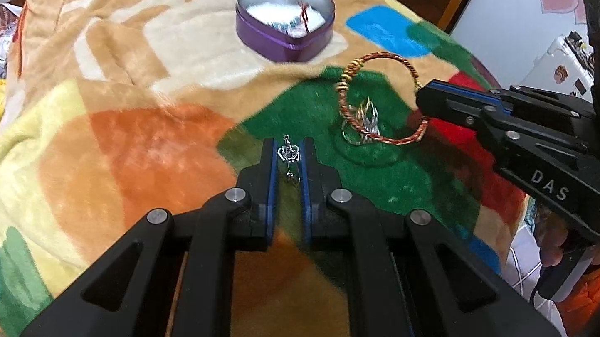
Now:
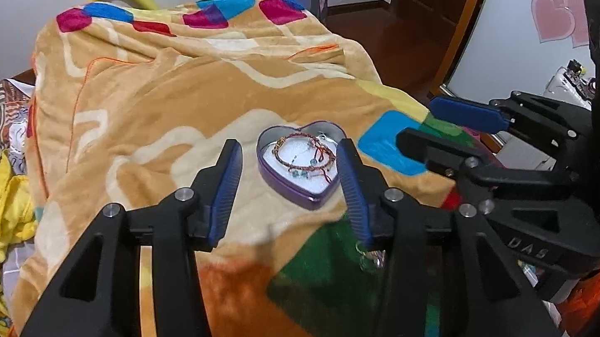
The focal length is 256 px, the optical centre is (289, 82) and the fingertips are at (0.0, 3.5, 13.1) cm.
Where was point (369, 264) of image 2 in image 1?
[354, 134]
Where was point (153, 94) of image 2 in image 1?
out of view
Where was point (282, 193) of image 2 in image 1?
[258, 48]
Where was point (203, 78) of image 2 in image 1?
out of view
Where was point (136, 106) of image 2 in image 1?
out of view
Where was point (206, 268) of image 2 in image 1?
[150, 111]
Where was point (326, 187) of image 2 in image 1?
[307, 34]
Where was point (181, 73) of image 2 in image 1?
out of view
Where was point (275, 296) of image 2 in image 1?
[226, 151]
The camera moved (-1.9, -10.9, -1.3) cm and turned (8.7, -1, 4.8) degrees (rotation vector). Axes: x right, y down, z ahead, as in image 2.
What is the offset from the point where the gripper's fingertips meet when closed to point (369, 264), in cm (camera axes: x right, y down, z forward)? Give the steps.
In image 1: (354, 134)
Lens distortion: too large to triangulate
Depth by eye ≈ 18.3 cm
Right of the camera ≈ 7.3 cm
Down from the camera ≈ 16.7 cm
Offset = (right, down, depth) − fingertips = (7.3, 16.7, 18.3) − (0.0, 3.5, 13.1) = (7.3, 13.2, 5.2) cm
Between the fingers? no
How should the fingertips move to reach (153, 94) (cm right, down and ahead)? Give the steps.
In image 1: out of view, so can't triangulate
Depth by eye ≈ 31.1 cm
Right of the camera ≈ -18.5 cm
Down from the camera ≈ 1.7 cm
Offset = (right, down, depth) − fingertips = (-18.5, 1.7, 31.1) − (0.0, 3.5, 13.1) = (-18.5, -1.8, 18.0) cm
Between the fingers? no
